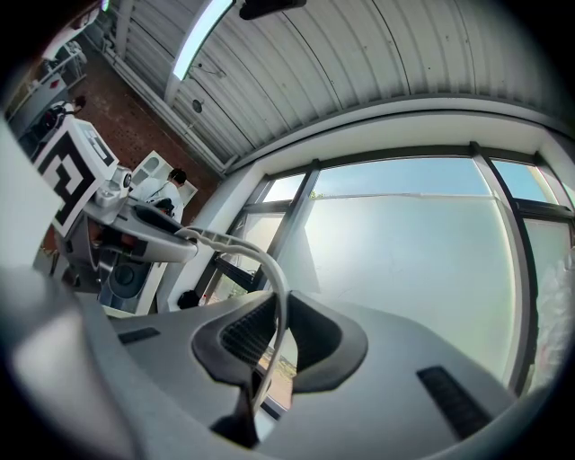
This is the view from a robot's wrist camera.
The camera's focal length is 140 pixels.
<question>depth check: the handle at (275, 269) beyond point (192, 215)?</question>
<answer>no</answer>
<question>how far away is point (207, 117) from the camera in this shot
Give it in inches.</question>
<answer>67.3 in</answer>
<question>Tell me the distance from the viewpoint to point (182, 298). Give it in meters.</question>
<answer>1.194 m</answer>
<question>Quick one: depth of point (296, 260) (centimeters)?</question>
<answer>100.5 cm</answer>
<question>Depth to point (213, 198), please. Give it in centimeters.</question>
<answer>224.1 cm</answer>
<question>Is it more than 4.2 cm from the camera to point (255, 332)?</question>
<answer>yes</answer>
